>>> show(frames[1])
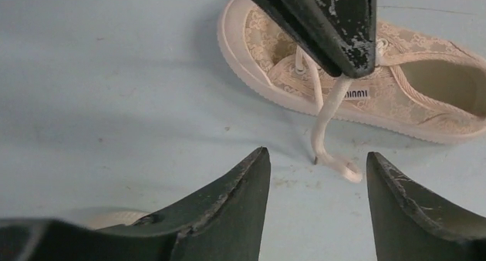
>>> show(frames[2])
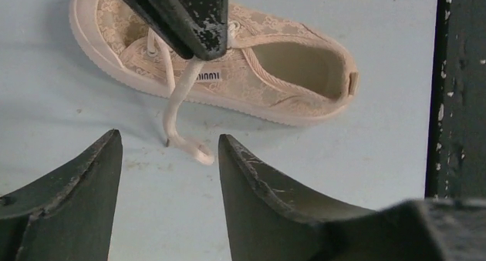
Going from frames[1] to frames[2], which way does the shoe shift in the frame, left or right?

left

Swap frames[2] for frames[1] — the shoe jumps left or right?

right

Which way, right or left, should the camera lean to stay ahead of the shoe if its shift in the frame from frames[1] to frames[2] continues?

left

